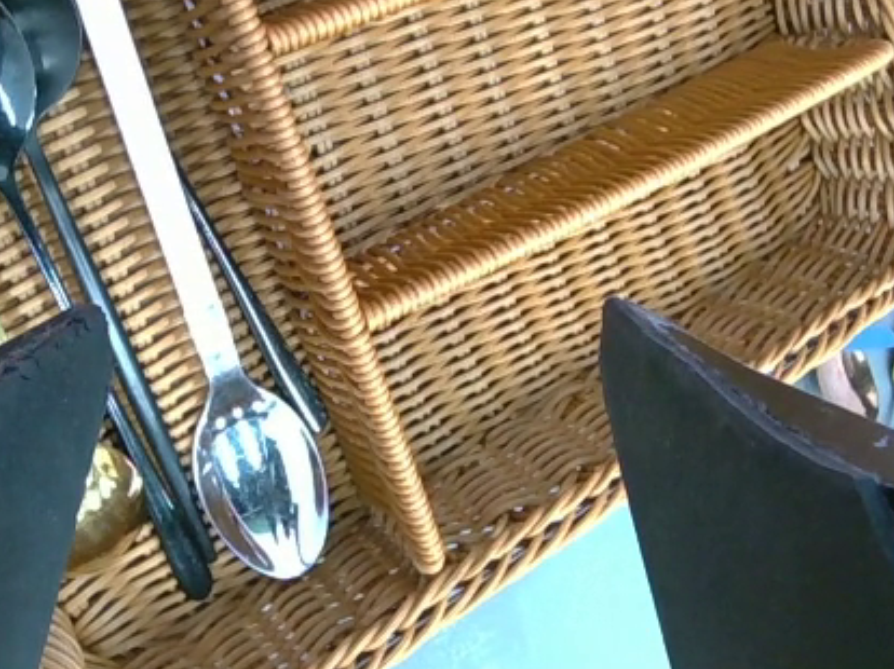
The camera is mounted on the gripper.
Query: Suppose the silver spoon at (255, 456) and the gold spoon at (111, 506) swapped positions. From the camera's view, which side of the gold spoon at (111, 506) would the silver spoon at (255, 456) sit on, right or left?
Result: left
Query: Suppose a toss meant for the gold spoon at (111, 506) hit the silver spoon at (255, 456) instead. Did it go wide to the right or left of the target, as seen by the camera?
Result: right
